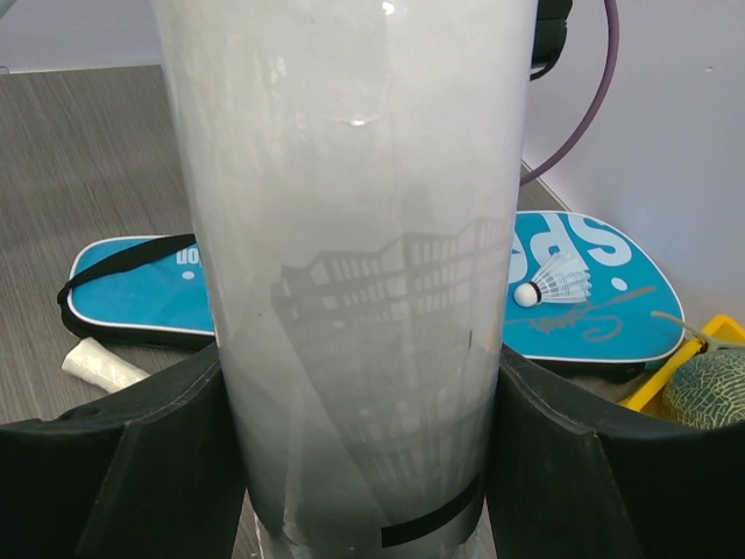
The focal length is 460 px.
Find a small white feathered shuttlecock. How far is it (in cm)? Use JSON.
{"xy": [560, 282], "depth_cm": 50.8}
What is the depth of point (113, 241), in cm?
41.6
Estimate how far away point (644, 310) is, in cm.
56.2
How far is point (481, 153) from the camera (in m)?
0.070
